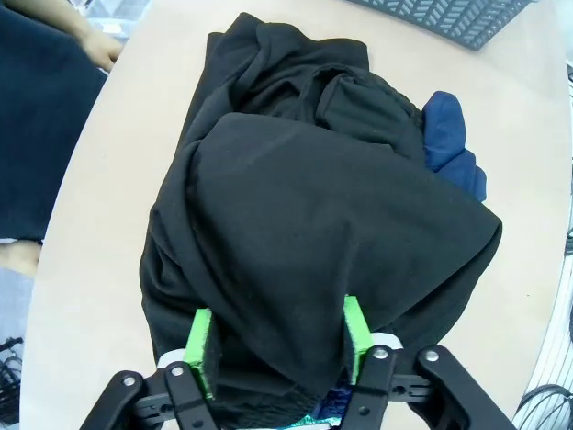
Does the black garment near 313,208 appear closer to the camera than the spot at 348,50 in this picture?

Yes

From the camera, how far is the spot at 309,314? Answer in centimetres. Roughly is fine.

Approx. 13 cm

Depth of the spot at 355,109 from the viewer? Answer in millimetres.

Approx. 203 mm

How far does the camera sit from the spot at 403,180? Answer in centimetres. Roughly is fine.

Approx. 15 cm

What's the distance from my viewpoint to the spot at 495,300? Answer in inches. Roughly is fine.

Approx. 12 in

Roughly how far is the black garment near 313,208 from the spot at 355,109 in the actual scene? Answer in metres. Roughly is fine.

Approx. 0.09 m

